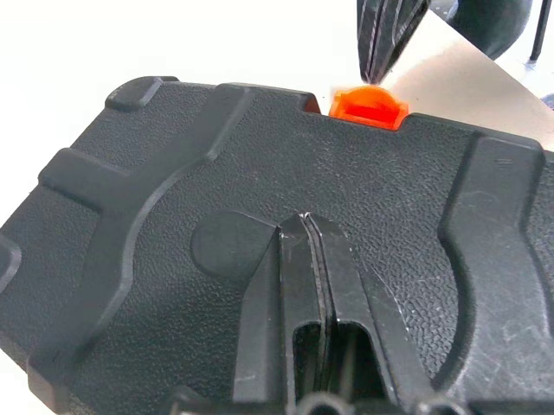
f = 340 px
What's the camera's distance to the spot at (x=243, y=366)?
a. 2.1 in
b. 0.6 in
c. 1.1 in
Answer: a
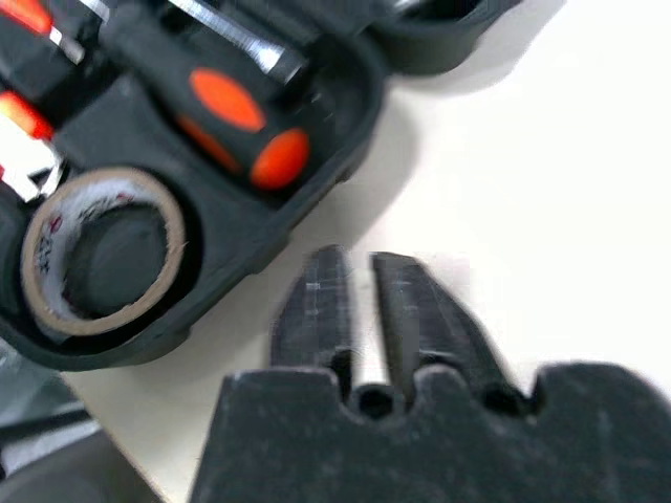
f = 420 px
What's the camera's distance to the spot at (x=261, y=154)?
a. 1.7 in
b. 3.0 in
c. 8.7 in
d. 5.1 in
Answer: d
